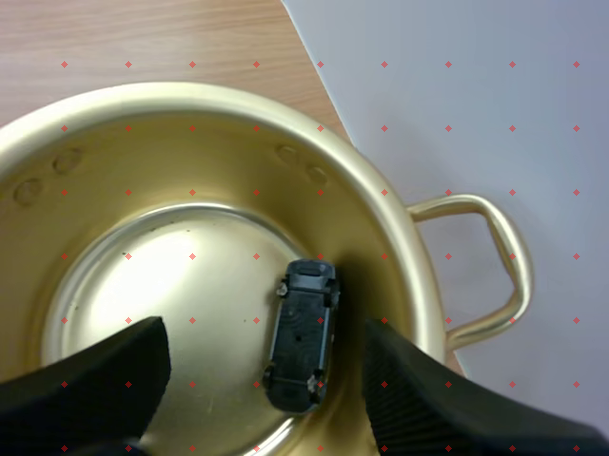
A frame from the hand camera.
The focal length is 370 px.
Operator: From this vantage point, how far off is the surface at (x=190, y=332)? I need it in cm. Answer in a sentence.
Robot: The surface at (x=190, y=332) lies at roughly 16.9 centimeters from the camera.
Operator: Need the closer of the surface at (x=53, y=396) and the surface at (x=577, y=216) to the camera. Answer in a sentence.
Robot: The surface at (x=53, y=396) and the surface at (x=577, y=216) differ in depth, and the closer of them is the surface at (x=53, y=396).
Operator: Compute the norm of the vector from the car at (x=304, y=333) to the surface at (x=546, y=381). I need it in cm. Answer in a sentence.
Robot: distance from the car at (x=304, y=333) to the surface at (x=546, y=381) is roughly 10.7 centimeters
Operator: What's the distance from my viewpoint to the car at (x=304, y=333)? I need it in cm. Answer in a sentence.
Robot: From the viewpoint of this photo, the car at (x=304, y=333) is 16.2 centimeters away.
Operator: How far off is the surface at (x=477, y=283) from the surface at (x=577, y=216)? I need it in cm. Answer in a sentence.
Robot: Measured point to point, the surface at (x=577, y=216) and the surface at (x=477, y=283) are 6.2 centimeters apart.
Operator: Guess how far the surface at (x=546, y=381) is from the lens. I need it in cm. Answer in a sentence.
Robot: Seen from the camera, the surface at (x=546, y=381) lies at a depth of 15.8 centimeters.
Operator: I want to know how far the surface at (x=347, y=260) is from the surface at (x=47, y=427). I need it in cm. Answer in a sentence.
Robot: Going straight from the surface at (x=347, y=260) to the surface at (x=47, y=427) covers 12.2 centimeters.
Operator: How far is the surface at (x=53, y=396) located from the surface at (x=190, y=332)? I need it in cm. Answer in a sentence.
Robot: A straight line from the surface at (x=53, y=396) to the surface at (x=190, y=332) would be 10.4 centimeters long.
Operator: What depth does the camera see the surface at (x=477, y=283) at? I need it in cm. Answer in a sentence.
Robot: The camera depth at the surface at (x=477, y=283) is 17.7 centimeters.
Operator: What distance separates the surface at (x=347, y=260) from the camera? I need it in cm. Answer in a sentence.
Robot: The surface at (x=347, y=260) sits 16.7 centimeters from the camera.
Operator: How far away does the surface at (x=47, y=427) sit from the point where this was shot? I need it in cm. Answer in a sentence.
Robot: In this image, the depth of the surface at (x=47, y=427) is roughly 6.5 centimeters.
